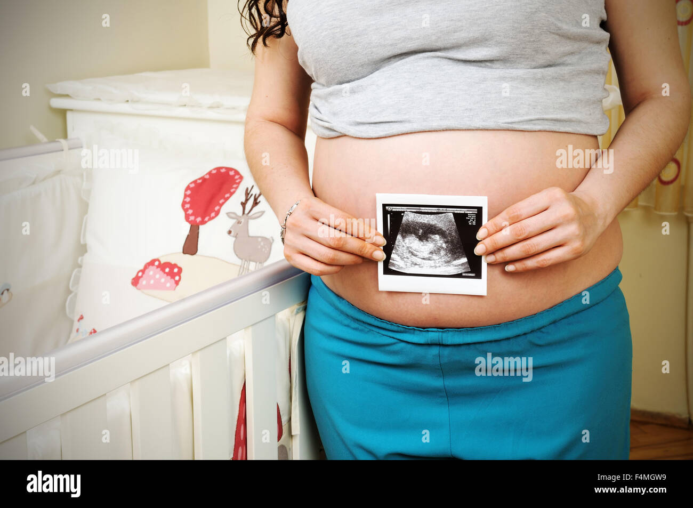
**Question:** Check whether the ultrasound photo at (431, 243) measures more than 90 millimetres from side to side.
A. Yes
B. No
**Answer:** A

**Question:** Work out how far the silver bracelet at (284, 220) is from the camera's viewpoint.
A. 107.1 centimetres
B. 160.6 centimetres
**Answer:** A

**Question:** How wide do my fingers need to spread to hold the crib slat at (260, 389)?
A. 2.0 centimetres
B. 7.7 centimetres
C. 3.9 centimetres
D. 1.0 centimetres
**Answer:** C

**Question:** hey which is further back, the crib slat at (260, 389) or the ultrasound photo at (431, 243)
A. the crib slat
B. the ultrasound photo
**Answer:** A

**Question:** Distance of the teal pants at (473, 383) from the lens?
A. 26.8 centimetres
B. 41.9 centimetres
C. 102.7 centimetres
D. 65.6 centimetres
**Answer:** C

